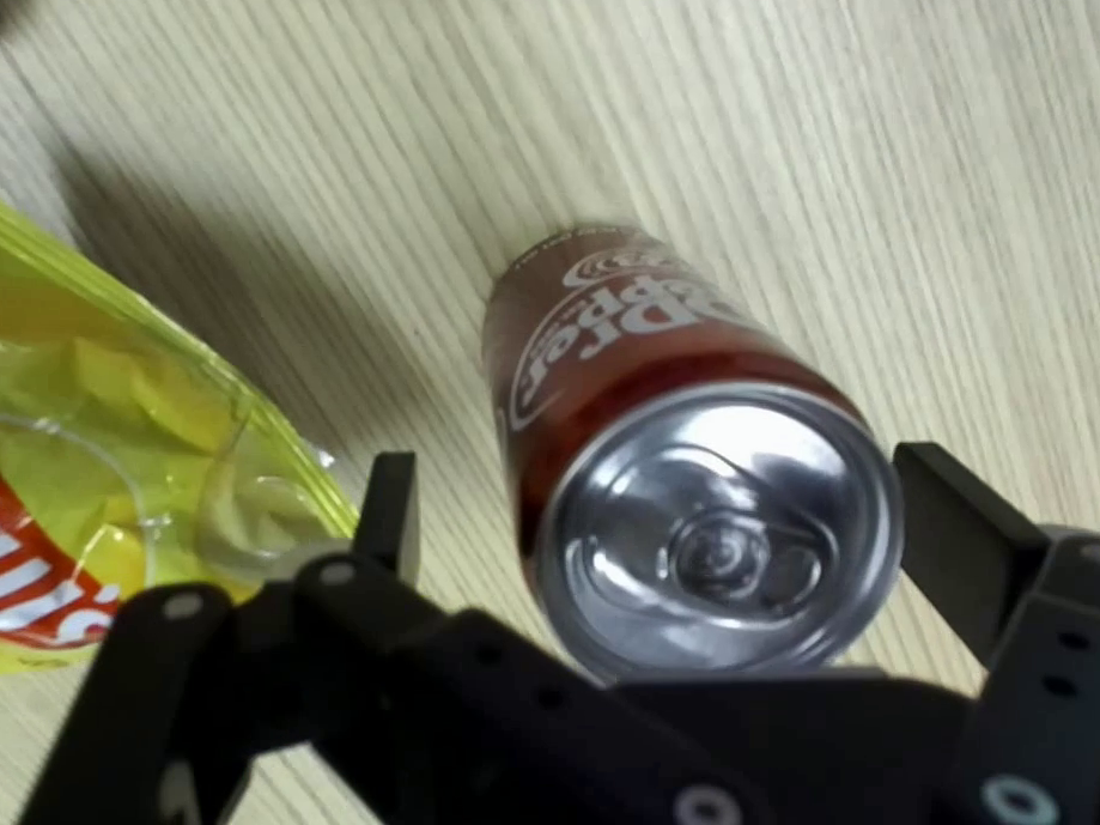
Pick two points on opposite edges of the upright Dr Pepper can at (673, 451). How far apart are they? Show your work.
True size: about 5.2 cm
Endpoints: (510, 482), (862, 416)
Size in pixels = sqrt((862 - 510)^2 + (482 - 416)^2) = 358 px
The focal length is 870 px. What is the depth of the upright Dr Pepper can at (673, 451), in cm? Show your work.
Depth = focal length * true size / size in pixels = 870 * 5.2 / 358 = 12.6 cm
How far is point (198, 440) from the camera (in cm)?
16.9
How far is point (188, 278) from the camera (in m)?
0.210
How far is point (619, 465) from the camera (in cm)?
12.3
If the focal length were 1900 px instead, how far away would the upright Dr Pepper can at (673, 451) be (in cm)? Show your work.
Depth = focal length * true size / size in pixels = 1900 * 5.2 / 358 = 27.6 cm
